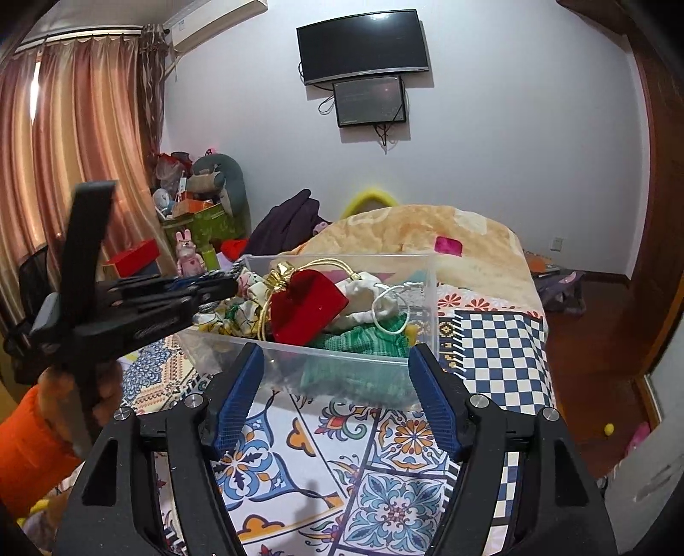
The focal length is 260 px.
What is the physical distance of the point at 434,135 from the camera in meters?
1.247

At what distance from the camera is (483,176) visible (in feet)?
4.173

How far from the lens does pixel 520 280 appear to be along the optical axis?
0.572 m

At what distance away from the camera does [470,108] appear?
1090mm

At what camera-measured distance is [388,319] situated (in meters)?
0.223

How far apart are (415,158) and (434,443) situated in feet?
4.944

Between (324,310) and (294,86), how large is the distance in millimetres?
1668

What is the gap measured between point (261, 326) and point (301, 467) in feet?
0.442

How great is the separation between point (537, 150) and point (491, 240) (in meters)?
1.028

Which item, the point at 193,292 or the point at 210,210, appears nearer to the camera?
the point at 193,292

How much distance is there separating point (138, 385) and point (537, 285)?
5.202 ft

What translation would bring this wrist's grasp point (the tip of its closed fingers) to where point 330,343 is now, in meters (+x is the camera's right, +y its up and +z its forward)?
(-0.004, -0.015, 0.096)

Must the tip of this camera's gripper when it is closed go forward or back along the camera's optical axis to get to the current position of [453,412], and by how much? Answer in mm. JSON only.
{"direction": "back", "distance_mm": 58}

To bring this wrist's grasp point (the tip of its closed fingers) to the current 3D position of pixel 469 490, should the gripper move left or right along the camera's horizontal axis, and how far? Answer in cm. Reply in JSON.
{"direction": "right", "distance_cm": 3.1}

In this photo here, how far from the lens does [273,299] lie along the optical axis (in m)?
0.247

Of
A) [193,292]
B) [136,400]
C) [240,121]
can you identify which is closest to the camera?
[193,292]

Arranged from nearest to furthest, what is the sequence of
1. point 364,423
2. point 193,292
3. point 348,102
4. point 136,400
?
point 193,292
point 364,423
point 136,400
point 348,102

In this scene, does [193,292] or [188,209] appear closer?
[193,292]

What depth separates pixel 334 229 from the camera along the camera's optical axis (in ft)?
2.984

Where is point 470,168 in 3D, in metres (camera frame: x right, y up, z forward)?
(0.789, 0.665, 1.276)

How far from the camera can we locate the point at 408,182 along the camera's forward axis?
1444 mm

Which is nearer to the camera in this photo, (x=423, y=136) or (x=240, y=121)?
(x=423, y=136)

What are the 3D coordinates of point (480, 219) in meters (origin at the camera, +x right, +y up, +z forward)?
(0.485, 0.212, 0.759)

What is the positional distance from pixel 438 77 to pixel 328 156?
33.47 inches

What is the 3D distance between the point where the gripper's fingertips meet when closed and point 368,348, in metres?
0.089

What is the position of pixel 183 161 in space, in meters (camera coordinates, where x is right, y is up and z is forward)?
(-1.148, 0.940, 1.628)

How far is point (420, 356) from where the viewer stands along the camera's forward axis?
104 millimetres
